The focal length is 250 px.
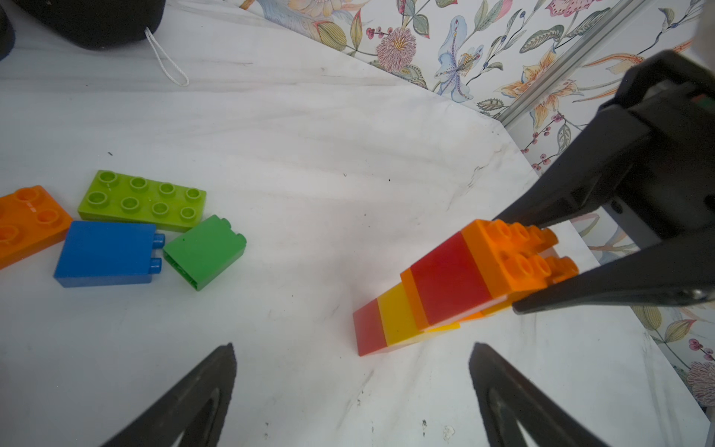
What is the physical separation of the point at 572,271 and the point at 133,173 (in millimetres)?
274

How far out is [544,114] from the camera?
28.44 inches

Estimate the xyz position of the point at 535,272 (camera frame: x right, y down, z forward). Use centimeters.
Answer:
(7.3, 2.1, 10.0)

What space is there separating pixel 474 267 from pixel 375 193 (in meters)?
0.211

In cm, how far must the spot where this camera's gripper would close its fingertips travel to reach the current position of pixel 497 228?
7.3

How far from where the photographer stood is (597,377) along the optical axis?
0.337 m

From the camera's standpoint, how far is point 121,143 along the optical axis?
0.621 ft

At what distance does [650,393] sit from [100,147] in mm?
736

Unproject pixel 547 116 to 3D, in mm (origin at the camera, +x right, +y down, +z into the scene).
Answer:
(552, -271, 716)

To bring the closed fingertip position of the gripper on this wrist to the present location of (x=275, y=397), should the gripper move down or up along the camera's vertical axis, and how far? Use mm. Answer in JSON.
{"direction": "down", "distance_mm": 55}

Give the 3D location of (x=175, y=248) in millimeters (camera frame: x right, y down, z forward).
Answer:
(-113, 18, 158)

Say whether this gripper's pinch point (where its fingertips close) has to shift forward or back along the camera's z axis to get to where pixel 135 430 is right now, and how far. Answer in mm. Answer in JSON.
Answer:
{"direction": "back", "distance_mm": 36}

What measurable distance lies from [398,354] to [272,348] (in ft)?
0.346

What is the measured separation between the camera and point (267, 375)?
16.1 cm

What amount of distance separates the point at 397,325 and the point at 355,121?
0.935 feet

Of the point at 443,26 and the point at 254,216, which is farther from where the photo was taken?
the point at 443,26

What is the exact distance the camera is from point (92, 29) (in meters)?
0.197

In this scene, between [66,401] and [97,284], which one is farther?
[97,284]

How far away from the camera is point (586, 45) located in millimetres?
631

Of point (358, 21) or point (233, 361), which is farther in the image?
point (358, 21)

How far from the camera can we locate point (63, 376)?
12.1cm

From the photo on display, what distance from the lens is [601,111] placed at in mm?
106

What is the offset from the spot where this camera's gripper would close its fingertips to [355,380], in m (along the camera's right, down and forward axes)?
(0.001, 0.062, 0.091)

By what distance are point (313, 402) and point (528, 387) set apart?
140 mm

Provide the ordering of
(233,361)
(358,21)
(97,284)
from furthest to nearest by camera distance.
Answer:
1. (358,21)
2. (97,284)
3. (233,361)

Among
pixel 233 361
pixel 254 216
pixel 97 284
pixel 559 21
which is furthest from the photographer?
pixel 559 21

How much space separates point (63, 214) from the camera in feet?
0.473
